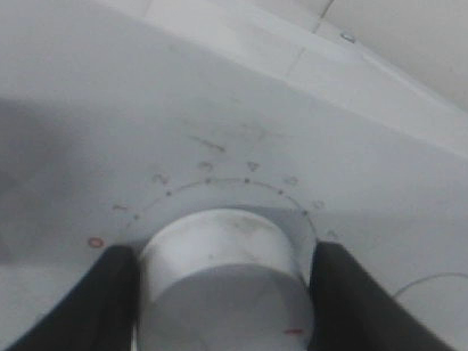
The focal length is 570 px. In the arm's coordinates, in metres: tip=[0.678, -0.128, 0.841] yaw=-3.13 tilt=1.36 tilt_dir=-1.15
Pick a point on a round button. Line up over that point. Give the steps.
Round button: pixel (446, 301)
Going straight down, the gripper lands at: (218, 289)
Error right in the image ~ 0.009 m
Error up in the image ~ 0.009 m (as if seen from straight overhead; perspective puts the point's pixel below the landing spot)
Image right, in the arm's axes = (cos(yaw), sin(yaw)) = (cos(-3.13), sin(-3.13)) = (-1.000, -0.012)
Image up, in the arm's axes = (-sin(yaw), cos(yaw)) = (0.012, -1.000)
Move = error right * image right + error up * image up = 0.009 * (-1.000, -0.012) + 0.009 * (0.012, -1.000) = (-0.009, -0.009) m
Goal = tip + move = (0.678, -0.128) + (-0.009, -0.009) = (0.669, -0.137) m
Distance to move = sqrt((-0.009)**2 + (-0.009)**2) = 0.013 m
Lined up to begin with (within 0.02 m)? 0.013 < 0.02, so yes
